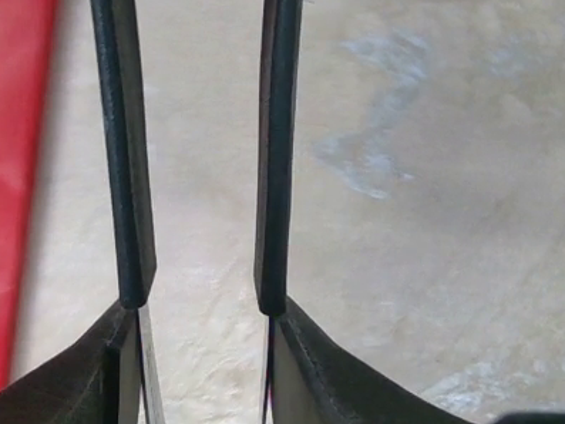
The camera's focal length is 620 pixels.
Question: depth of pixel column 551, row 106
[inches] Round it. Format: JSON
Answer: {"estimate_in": 9}

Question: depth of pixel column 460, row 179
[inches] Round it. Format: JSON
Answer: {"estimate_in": 9}

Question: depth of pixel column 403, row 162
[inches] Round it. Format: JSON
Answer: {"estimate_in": 9}

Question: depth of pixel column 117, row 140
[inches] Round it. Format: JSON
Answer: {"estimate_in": 5}

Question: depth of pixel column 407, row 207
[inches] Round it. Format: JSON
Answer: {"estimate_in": 9}

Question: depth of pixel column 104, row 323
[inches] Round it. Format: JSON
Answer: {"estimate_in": 5}

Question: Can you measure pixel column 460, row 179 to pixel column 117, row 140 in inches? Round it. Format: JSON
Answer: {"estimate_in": 6}

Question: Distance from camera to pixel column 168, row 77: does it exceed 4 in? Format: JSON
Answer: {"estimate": true}

